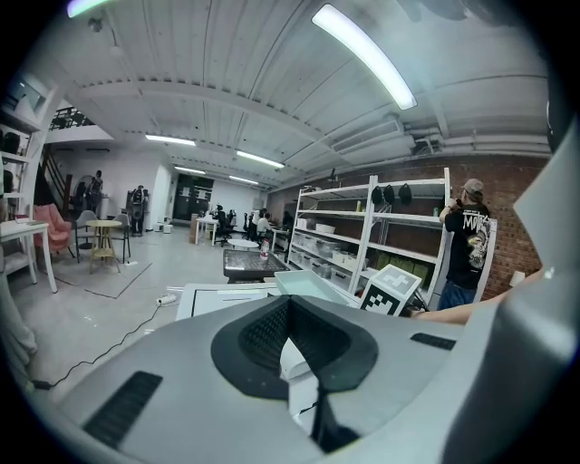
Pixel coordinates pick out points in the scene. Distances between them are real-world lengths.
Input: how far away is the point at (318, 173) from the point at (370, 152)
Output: Straight line: 2.05 m.
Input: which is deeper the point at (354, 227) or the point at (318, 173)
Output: I think the point at (318, 173).
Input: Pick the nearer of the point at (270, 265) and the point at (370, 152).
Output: It looks like the point at (270, 265) is nearer.
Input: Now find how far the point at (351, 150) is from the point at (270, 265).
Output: Just about 2.51 m.
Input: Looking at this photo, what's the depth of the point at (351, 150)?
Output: About 2.26 m from the camera.
